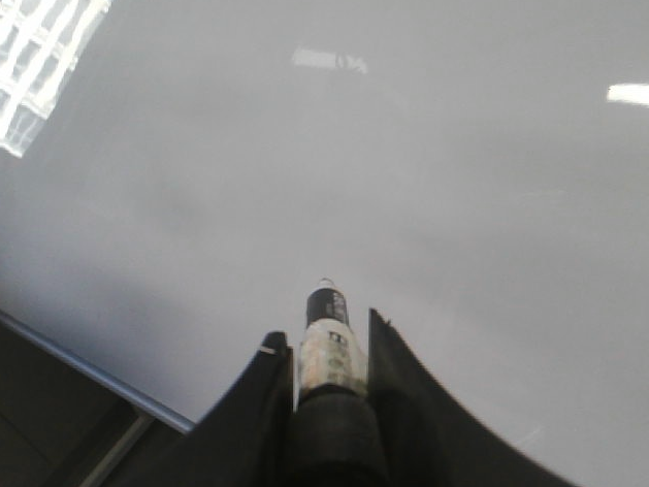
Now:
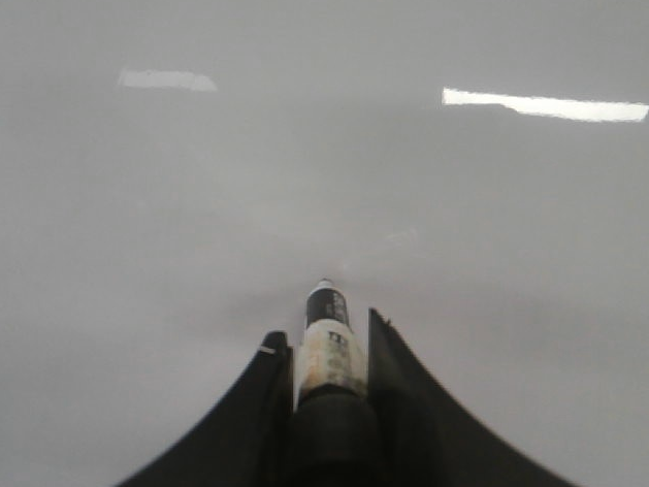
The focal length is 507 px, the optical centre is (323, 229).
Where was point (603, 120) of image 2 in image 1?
out of view
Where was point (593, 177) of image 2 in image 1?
out of view
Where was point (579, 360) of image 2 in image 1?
out of view
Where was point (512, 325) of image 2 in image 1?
out of view
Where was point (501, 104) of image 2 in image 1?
out of view
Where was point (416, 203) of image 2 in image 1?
[647, 38]
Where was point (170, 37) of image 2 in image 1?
out of view
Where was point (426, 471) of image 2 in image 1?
on the gripper
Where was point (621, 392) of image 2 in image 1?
out of view
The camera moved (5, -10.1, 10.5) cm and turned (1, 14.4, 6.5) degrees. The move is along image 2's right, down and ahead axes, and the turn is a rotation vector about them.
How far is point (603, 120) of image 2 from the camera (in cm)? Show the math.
In image 1: out of view, so can't triangulate
Depth by eye ≈ 17.9 cm
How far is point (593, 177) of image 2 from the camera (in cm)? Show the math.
In image 1: out of view, so can't triangulate
Depth by eye ≈ 18.3 cm
